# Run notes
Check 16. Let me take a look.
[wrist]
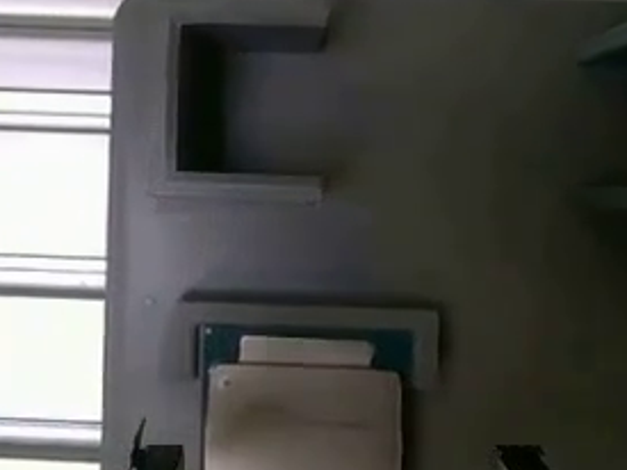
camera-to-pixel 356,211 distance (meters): 0.208
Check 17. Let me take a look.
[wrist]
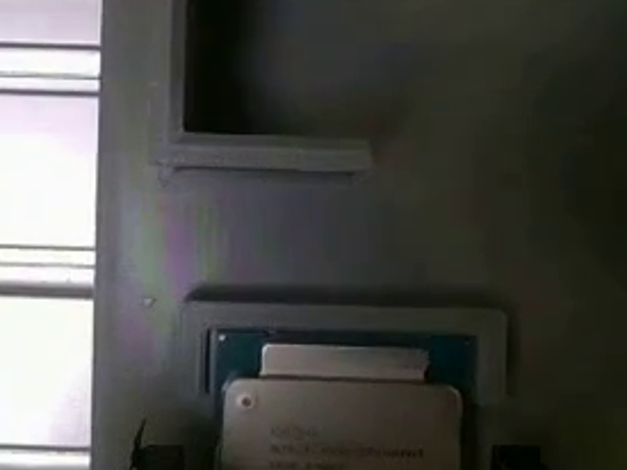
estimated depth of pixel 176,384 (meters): 0.164
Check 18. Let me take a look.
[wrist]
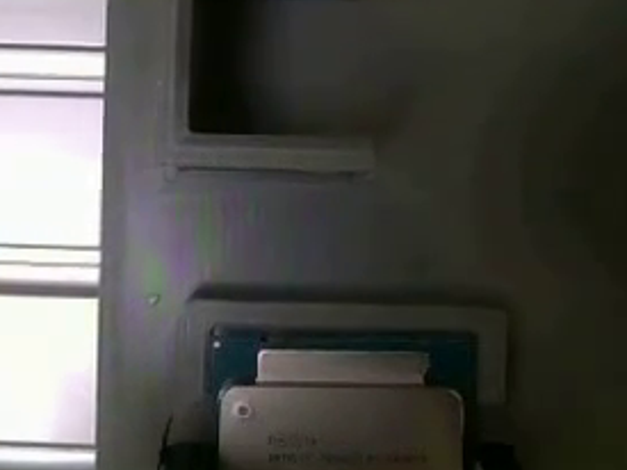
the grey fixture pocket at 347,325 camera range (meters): 0.165
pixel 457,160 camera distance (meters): 0.172
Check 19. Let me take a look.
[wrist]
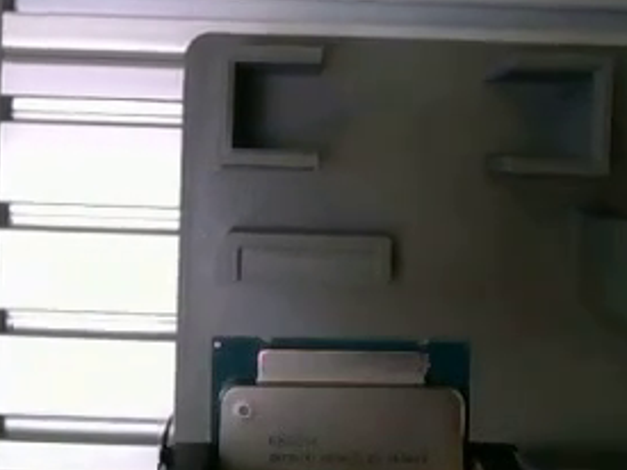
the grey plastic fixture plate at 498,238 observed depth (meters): 0.330
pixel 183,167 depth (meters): 0.323
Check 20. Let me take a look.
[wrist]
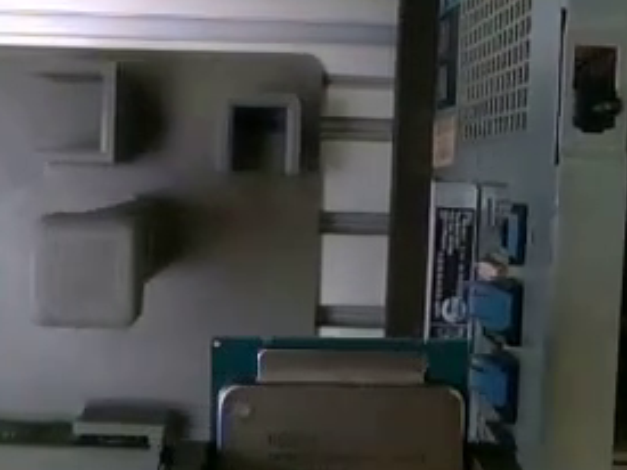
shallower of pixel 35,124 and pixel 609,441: pixel 609,441
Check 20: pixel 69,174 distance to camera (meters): 0.366
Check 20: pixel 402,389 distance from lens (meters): 0.159
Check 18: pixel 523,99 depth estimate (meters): 0.172
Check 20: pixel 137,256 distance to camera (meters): 0.235
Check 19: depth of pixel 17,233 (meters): 0.329
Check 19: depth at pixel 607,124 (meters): 0.290
